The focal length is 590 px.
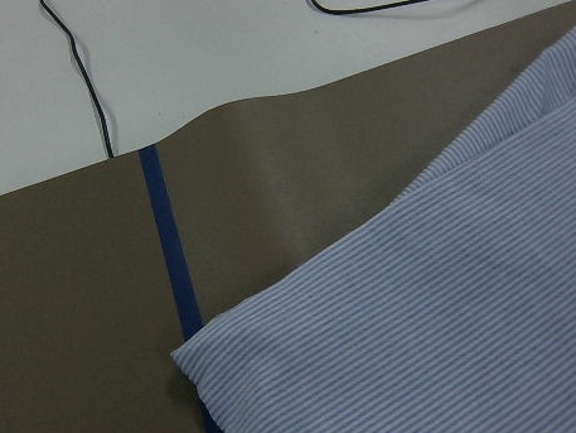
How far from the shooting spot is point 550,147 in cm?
29.2

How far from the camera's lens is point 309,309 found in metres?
0.240

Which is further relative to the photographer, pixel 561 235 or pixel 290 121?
pixel 290 121

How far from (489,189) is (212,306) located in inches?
5.47

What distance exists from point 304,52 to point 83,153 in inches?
7.98

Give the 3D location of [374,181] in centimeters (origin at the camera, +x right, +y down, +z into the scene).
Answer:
(4.4, -1.8, 30.1)

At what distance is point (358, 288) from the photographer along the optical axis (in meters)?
0.245

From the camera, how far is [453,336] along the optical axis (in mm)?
242

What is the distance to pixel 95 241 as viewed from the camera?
0.988 feet

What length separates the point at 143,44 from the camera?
1.731 ft

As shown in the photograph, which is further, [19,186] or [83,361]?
[19,186]

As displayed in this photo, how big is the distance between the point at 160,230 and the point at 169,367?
73 mm

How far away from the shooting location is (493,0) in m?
0.508

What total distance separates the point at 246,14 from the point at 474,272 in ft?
1.199

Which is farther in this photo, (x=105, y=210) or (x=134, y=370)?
(x=105, y=210)

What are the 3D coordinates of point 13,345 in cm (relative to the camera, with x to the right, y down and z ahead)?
(-13.3, 6.2, 27.6)

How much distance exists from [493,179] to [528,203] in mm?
19

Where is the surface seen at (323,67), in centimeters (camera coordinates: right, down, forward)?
(2.9, -12.4, 49.2)

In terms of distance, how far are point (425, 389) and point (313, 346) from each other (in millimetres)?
47

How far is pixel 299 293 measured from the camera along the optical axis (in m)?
0.243

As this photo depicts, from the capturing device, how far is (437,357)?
0.779 feet

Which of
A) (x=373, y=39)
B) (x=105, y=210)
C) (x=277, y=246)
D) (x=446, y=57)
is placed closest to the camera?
(x=277, y=246)

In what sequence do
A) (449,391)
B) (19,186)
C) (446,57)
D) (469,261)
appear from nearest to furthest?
(449,391), (469,261), (446,57), (19,186)
